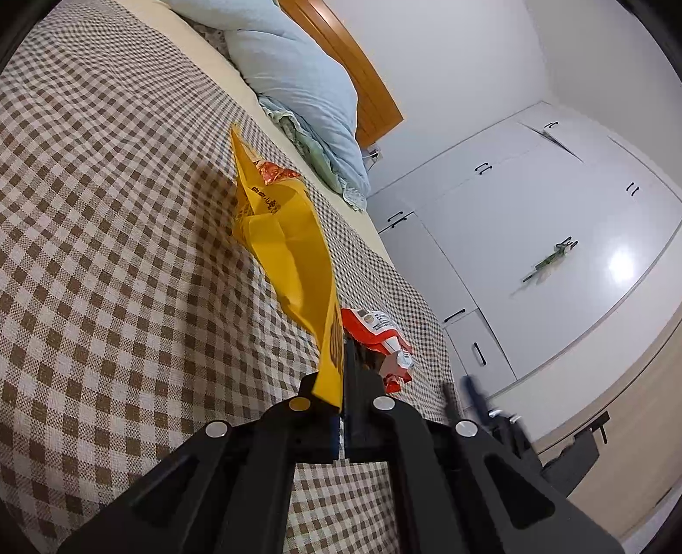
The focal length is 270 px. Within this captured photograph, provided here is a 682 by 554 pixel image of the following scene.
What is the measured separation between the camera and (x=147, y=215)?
0.412 feet

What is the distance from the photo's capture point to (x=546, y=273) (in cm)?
105.6

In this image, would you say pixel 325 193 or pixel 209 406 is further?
pixel 325 193

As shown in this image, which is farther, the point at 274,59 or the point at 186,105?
the point at 274,59

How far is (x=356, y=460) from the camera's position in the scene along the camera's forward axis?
6.5 centimetres

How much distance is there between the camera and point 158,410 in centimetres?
7.9

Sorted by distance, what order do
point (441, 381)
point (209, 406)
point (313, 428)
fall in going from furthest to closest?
point (441, 381), point (209, 406), point (313, 428)

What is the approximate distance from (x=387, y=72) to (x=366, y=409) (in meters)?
1.957

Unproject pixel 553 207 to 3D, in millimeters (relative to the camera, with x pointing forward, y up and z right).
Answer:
(1162, 417, 1245)

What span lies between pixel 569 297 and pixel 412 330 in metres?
0.957

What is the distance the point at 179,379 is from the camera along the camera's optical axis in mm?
97

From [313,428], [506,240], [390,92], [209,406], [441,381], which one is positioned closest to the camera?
[313,428]

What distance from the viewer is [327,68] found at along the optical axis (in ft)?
2.405

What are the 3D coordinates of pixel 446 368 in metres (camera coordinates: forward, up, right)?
(0.697, -0.262, 0.307)

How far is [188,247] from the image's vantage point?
0.148 m

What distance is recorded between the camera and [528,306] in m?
1.052

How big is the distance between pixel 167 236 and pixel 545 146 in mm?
2241

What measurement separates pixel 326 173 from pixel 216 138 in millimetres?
557

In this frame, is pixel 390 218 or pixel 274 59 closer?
pixel 274 59

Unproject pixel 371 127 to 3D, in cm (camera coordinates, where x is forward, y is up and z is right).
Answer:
(160.8, 101.5, 21.0)

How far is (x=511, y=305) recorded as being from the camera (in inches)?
43.79

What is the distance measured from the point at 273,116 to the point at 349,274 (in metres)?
0.565

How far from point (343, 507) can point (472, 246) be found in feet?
4.938
